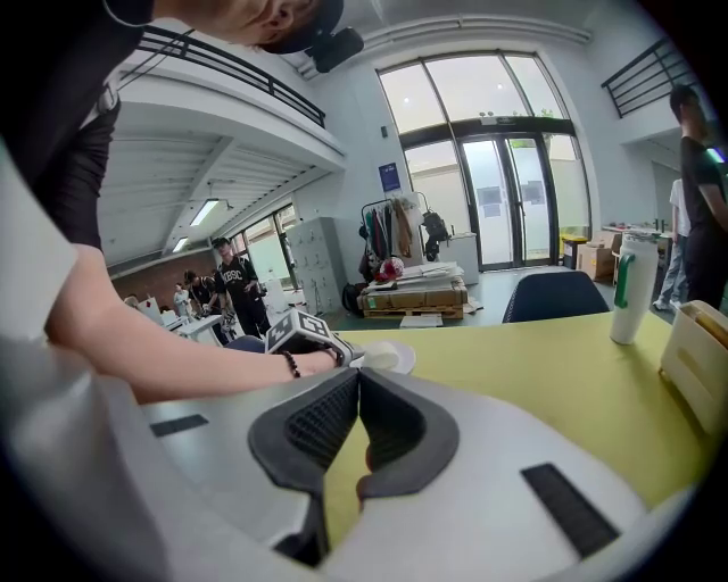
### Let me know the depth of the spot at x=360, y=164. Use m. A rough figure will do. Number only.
2.68

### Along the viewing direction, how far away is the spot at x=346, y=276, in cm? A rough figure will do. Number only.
353

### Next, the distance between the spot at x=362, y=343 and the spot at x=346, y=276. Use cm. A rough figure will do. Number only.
307

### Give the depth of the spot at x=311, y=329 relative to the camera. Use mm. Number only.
253

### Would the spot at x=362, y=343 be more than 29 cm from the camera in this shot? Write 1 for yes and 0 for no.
1

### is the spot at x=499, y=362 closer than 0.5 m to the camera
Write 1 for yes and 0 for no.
1

